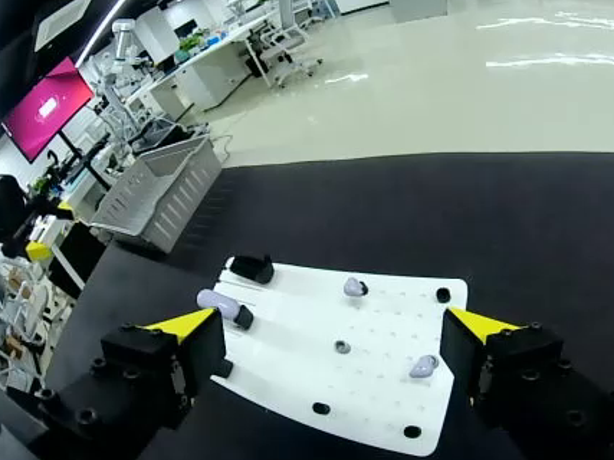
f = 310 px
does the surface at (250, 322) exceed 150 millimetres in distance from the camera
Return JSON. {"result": true}
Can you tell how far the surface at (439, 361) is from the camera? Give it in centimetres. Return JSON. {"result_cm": 21.2}
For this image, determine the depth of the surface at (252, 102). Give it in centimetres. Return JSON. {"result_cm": 312.3}
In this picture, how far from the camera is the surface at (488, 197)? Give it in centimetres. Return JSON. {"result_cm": 28.4}
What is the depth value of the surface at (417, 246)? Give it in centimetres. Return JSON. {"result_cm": 29.3}
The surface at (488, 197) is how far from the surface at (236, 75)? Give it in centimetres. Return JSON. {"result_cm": 414.1}
